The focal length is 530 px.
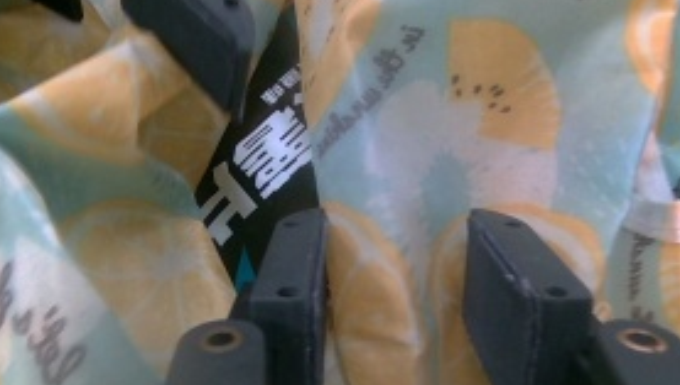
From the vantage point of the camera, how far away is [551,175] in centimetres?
12.0

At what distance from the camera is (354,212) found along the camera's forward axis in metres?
0.111

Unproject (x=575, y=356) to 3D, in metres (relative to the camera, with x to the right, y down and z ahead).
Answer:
(0.033, 0.023, 0.072)

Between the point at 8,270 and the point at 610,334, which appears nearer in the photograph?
the point at 610,334

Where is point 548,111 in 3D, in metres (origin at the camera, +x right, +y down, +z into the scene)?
(0.049, -0.019, 0.125)

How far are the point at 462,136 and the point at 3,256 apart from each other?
96 mm

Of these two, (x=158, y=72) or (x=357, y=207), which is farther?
(x=158, y=72)

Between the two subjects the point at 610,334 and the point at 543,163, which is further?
the point at 543,163

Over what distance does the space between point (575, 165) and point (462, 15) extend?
4.3 cm

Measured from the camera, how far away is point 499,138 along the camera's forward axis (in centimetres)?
12.7

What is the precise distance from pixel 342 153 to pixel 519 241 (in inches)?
1.79

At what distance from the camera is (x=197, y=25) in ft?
0.286

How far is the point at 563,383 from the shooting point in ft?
0.241

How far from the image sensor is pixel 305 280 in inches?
3.07

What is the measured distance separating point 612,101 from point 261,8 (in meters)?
0.114

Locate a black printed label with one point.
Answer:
(258, 158)

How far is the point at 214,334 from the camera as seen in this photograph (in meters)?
0.069

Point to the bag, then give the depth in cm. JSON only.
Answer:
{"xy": [519, 74], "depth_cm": 12.7}

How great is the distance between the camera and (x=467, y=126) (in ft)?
0.416
